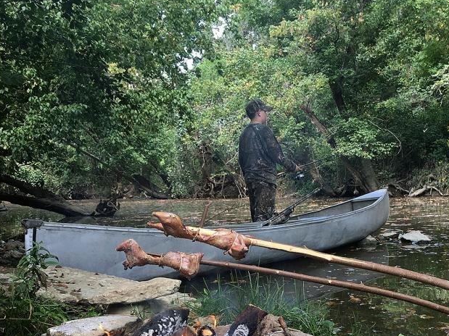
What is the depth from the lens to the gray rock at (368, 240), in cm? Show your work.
Edges: (357, 243), (379, 242)
Physical span parallel to the image plane: about 39.7 cm
Apparent span = sqrt((379 - 357)^2 + (243 - 242)^2) = 22 px
Focal length: about 410 px
Depth = focal length * physical span / apparent span = 410 * 39.7 / 22 = 739.9 cm
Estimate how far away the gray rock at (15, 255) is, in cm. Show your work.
Edges: (3, 255), (24, 253)
Physical span parallel to the image plane: about 32.2 cm
Apparent span = sqrt((24 - 3)^2 + (255 - 253)^2) = 21 px
Depth = focal length * physical span / apparent span = 410 * 32.2 / 21 = 628.7 cm
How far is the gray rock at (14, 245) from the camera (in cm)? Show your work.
Edges: (5, 244), (24, 245)
Physical span parallel to the image plane: about 32.0 cm
Apparent span = sqrt((24 - 5)^2 + (245 - 244)^2) = 19 px
Depth = focal length * physical span / apparent span = 410 * 32.0 / 19 = 690.5 cm
